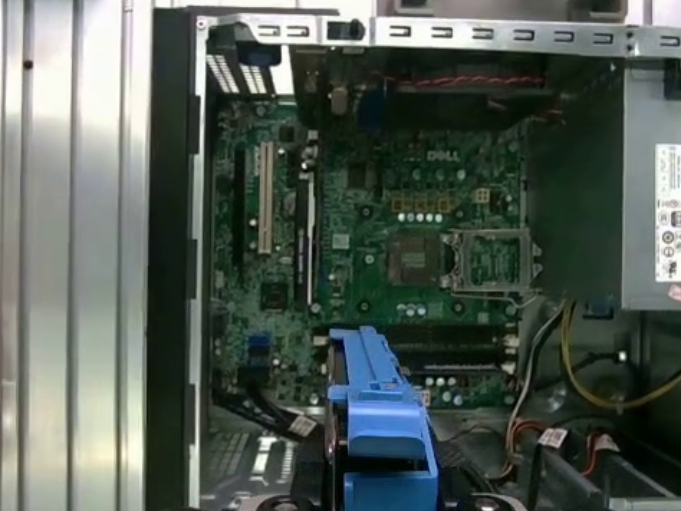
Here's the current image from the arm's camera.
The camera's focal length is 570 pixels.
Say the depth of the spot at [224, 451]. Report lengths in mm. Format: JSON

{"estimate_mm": 403}

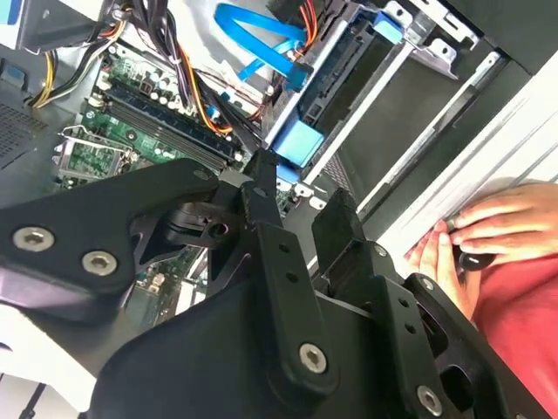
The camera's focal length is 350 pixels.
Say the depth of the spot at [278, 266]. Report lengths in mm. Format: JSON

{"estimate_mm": 80}

